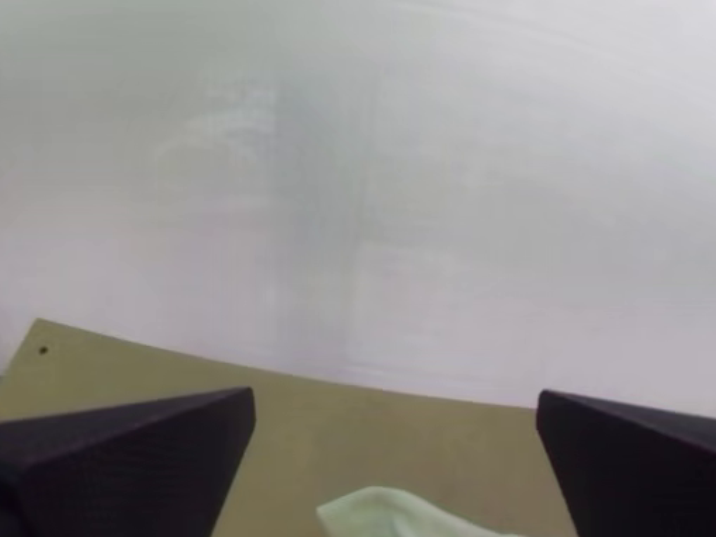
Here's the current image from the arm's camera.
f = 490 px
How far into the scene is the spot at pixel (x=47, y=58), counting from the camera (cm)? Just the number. 30.3
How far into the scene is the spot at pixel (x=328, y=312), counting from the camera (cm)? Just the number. 42.9
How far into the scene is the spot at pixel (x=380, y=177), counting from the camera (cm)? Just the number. 34.1
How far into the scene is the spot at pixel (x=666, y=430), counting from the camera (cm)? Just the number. 6.0
